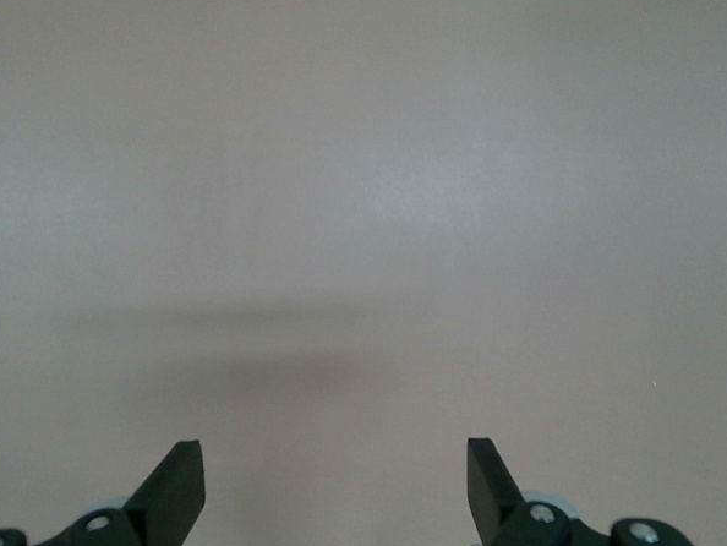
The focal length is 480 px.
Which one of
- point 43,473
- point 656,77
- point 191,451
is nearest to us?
point 191,451

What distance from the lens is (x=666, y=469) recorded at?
642mm

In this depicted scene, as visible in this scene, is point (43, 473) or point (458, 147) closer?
point (458, 147)

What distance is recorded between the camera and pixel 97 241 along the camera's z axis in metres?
0.627

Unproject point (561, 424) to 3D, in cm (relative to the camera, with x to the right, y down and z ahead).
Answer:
(26.9, 20.6, 63.9)

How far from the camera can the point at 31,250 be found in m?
0.630

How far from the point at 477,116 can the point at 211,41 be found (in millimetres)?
352

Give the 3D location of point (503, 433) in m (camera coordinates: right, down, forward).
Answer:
(0.191, 0.220, 0.642)

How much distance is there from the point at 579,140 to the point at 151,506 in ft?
2.071

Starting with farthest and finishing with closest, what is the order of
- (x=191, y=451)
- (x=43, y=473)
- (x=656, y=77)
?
(x=43, y=473)
(x=656, y=77)
(x=191, y=451)

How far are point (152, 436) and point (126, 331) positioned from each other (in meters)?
0.151

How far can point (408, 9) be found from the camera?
0.592 m

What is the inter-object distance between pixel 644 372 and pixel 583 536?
626mm

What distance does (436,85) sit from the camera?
0.601 m

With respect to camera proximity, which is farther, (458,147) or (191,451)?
(458,147)

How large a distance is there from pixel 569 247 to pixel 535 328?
11.5 cm

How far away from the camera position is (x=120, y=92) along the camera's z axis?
1.997ft

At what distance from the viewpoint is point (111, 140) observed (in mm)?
615

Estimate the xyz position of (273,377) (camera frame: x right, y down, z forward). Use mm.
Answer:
(-122, 142, 640)

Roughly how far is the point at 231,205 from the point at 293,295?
0.143 meters

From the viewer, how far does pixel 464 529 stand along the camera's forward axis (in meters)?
0.655

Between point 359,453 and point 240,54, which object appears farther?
point 359,453

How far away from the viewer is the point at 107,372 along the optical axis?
643mm
